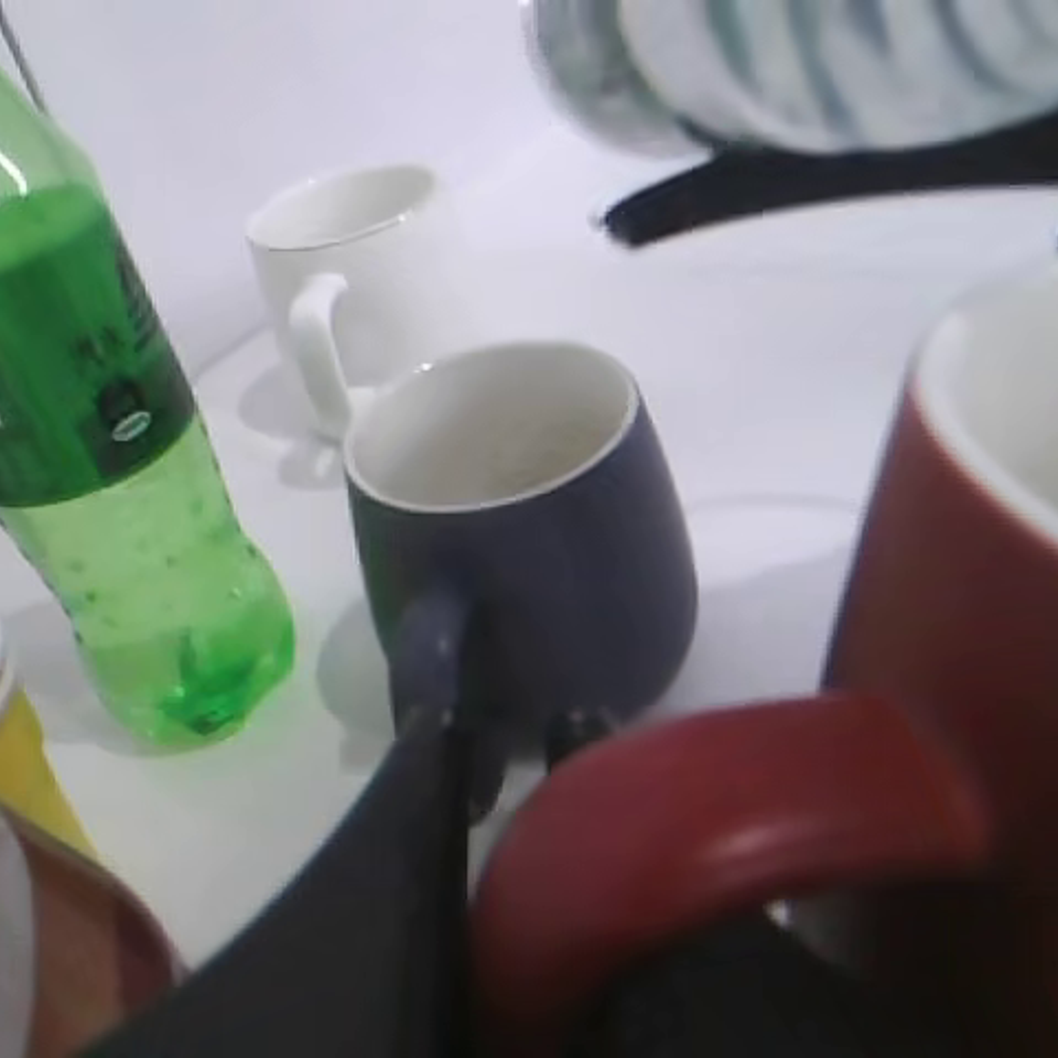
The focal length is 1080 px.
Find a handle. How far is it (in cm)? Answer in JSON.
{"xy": [311, 342], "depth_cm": 38.9}
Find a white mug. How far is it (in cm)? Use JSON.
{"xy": [360, 252], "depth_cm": 40.0}
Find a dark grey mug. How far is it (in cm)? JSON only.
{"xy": [585, 538], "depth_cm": 25.3}
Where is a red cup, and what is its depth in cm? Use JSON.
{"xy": [968, 814], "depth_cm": 6.6}
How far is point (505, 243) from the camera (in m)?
0.586
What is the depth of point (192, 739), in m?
0.323
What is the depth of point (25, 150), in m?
0.249
